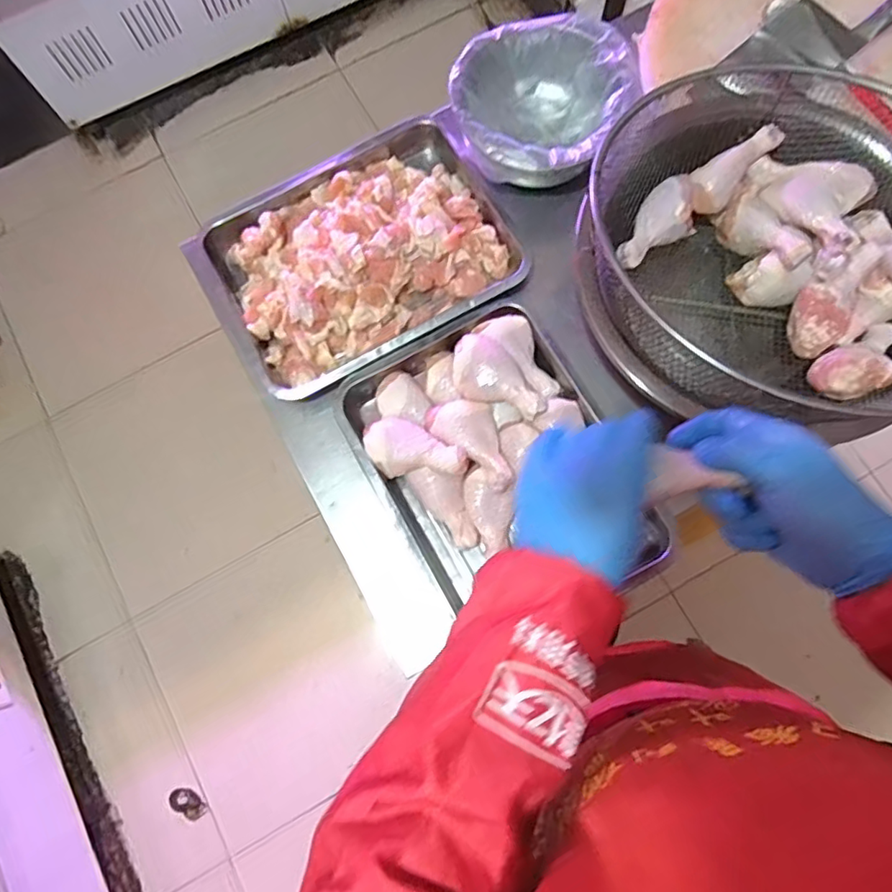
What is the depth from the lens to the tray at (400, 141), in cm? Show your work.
Edge pixels: (221, 326), (487, 184)
Actual size across the line of sight ≈ 36.1 cm
Apparent size = sqrt((487 - 221)^2 + (326 - 184)^2) = 302 px
Focal length ≈ 570 px
Depth = focal length * actual size / apparent size = 570 * 36.1 / 302 = 68.1 cm
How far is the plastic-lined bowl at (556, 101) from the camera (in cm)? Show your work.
Edge pixels: (447, 91), (642, 91)
Actual size across the line of sight ≈ 23.7 cm
Apparent size = 642 - 447 = 195 px
Depth = focal length * actual size / apparent size = 570 * 23.7 / 195 = 69.3 cm
